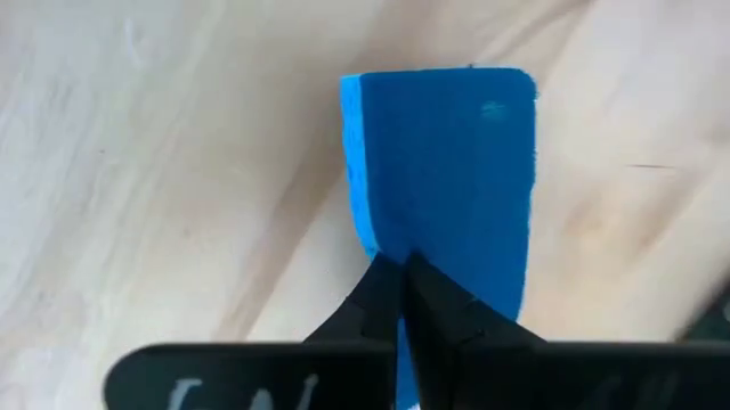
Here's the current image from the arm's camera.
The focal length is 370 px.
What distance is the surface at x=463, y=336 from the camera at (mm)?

Close to 61 millimeters.

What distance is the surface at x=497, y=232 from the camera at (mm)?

Close to 121 millimeters.

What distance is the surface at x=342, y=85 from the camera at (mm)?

Close to 111 millimeters.

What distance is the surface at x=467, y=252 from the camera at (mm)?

Close to 115 millimeters.

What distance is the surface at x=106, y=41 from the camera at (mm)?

Close to 99 millimeters.

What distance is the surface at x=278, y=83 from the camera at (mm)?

Close to 110 millimeters.

